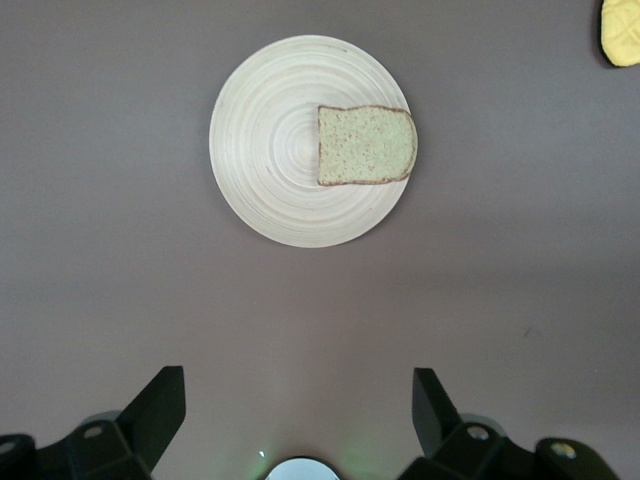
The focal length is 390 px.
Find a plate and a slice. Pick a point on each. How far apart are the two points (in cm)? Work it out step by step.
Plate: pixel (263, 134), depth: about 58.8 cm
Slice: pixel (367, 142), depth: about 55.7 cm
Offset across the image: about 15.6 cm
Depth offset = 58.8 - 55.7 = 3.1 cm
Total distance = sqrt(offset across the image^2 + depth offset^2) = sqrt(15.6^2 + 3.1^2) = 15.9 cm
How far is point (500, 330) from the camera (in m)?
0.647
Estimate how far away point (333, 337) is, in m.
0.662
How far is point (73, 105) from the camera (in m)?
0.604
